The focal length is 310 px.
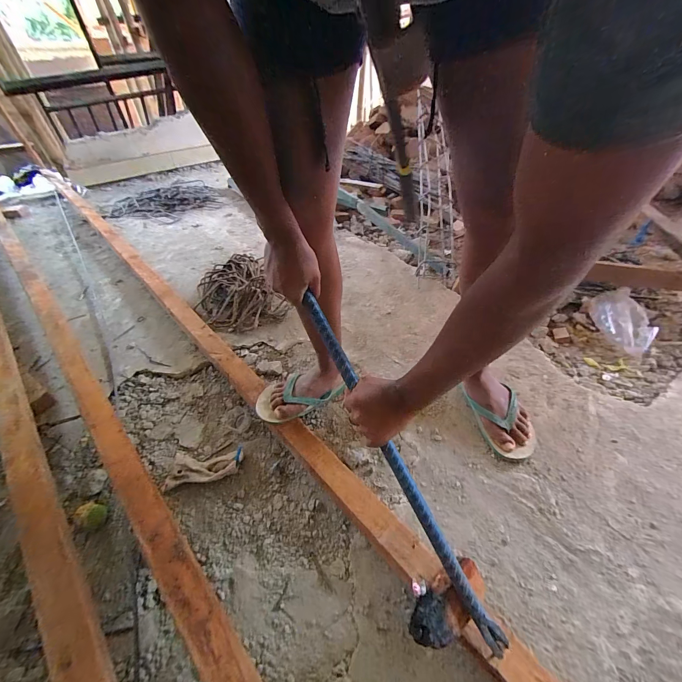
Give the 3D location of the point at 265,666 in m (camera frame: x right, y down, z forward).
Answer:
(-0.118, 0.506, 0.489)

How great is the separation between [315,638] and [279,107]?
79.4 centimetres

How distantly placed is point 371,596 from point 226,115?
2.425 ft

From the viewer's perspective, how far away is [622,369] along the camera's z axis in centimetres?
88.2

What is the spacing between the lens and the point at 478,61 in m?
0.369

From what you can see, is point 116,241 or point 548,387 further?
point 116,241

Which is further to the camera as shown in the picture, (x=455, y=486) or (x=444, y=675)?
(x=455, y=486)

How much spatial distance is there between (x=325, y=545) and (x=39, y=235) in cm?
198.8

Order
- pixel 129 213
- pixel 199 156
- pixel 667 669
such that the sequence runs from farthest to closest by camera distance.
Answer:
pixel 199 156, pixel 129 213, pixel 667 669

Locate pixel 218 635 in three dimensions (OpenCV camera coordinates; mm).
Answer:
(-177, 426, 454)

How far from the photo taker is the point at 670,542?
0.552 m

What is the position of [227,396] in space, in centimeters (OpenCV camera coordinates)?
(-31.5, 15.4, 87.1)

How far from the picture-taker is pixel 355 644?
49.0cm

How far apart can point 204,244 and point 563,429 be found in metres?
1.513

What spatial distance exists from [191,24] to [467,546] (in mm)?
824

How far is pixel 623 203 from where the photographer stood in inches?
8.49

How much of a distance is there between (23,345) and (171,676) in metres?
1.011

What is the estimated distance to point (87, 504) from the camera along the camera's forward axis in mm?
673

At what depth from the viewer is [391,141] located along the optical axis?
6.415 ft

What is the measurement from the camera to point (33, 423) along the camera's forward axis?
2.416 feet

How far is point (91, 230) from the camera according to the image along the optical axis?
5.281 ft

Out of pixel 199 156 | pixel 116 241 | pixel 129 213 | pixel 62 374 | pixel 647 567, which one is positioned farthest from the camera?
pixel 199 156

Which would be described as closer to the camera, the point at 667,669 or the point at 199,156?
the point at 667,669
